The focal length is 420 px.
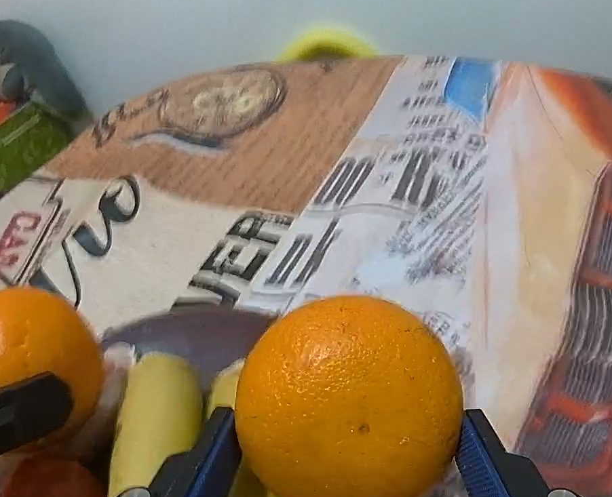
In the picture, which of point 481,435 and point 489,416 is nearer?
point 481,435

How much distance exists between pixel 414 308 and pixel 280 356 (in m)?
0.11

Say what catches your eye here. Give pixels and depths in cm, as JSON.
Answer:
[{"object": "plate", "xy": [222, 327], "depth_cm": 19.6}]

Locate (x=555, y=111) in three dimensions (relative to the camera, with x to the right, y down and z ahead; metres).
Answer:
(0.197, -0.120, 0.287)

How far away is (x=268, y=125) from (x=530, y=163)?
0.23 metres

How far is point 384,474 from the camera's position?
3.56 inches

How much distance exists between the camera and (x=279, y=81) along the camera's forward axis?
0.43 m

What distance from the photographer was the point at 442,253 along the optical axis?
219 millimetres

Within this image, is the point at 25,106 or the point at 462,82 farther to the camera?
the point at 25,106

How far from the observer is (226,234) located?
0.904 ft

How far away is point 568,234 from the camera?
0.21 m

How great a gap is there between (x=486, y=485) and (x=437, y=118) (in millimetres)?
298

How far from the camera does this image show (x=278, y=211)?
28.5 cm

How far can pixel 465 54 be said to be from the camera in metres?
0.99

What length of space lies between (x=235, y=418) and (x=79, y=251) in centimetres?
22.9

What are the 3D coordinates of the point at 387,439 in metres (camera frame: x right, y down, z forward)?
(0.019, 0.045, 0.092)

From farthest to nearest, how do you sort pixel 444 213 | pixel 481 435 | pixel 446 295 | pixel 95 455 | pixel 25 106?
pixel 25 106
pixel 444 213
pixel 446 295
pixel 95 455
pixel 481 435

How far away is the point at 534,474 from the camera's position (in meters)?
0.07
